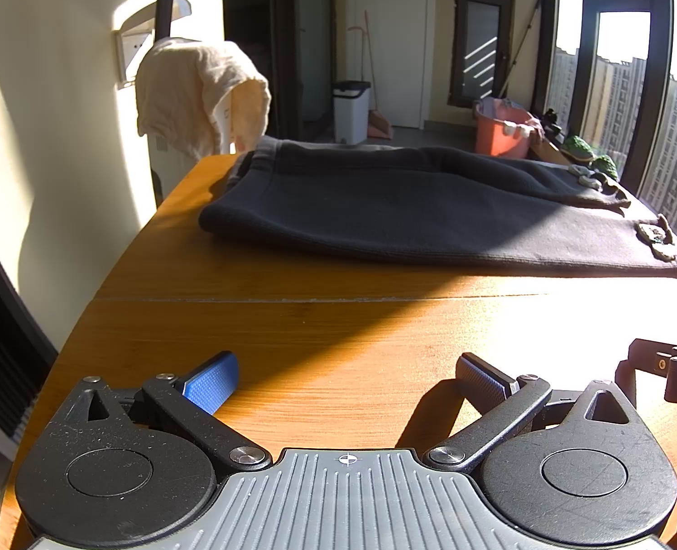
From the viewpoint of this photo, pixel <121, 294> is 19.7cm away.
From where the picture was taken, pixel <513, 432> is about 6.9cm away.
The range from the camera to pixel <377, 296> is 19.4cm.
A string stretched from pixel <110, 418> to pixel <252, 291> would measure 13.7cm.
